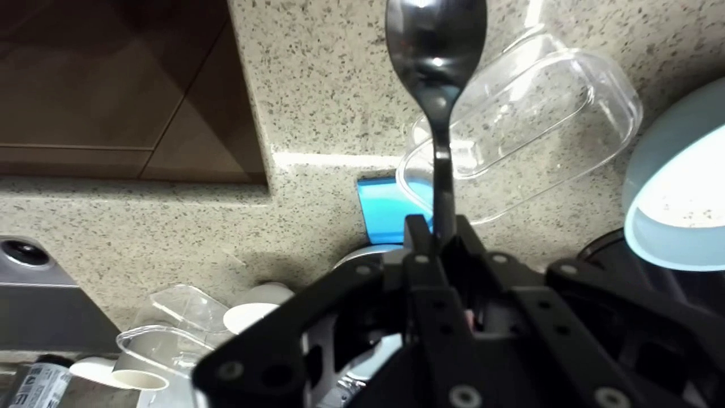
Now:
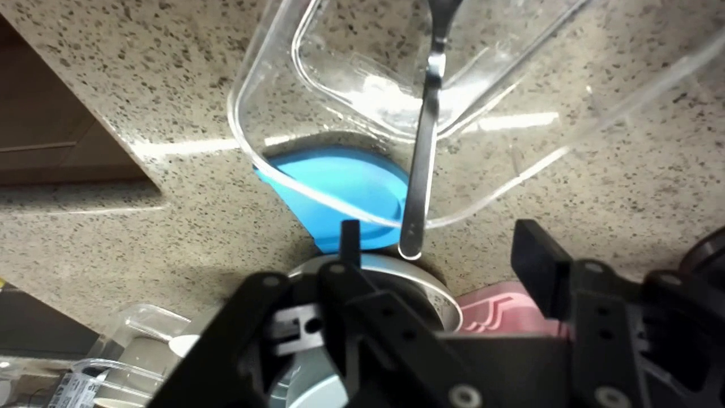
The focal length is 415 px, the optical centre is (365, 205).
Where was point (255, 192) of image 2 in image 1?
[343, 199]
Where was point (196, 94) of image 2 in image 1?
[343, 139]
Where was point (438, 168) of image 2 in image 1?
[464, 194]
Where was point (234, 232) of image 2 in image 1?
[310, 226]
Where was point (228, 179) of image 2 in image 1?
[330, 190]
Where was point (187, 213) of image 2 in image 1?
[283, 210]
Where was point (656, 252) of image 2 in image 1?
[564, 252]
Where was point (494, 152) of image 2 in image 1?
[497, 188]
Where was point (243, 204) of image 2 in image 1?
[330, 207]
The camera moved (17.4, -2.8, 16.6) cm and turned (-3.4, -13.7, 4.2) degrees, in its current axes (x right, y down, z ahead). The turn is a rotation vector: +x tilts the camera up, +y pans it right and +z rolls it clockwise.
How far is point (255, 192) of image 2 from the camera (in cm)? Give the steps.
In image 1: (343, 199)
Lens distortion: small
Without the rotation = (343, 199) rotated by (3.4, 13.7, -4.2) degrees = (442, 172)
Shift in x = 442 - 255 = 187 px
Pixels from centre = 442 - 365 = 77 px
Depth = (focal length × move right - pixels from centre × move ahead) / shift = (415 × 17.4 - 77 × 16.6) / 187 = (7221 - 1278.2) / 187 = 5942.8 / 187 = 31.8 cm
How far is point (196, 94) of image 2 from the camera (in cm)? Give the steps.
In image 1: (343, 139)
Lens distortion: small
Without the rotation = (343, 139) rotated by (3.4, 13.7, -4.2) degrees = (438, 110)
Shift in x = 438 - 196 = 242 px
Pixels from centre = 438 - 365 = 73 px
Depth = (focal length × move right - pixels from centre × move ahead) / shift = (415 × 17.4 - 73 × 16.6) / 242 = (7221 - 1211.8) / 242 = 6009.2 / 242 = 24.8 cm
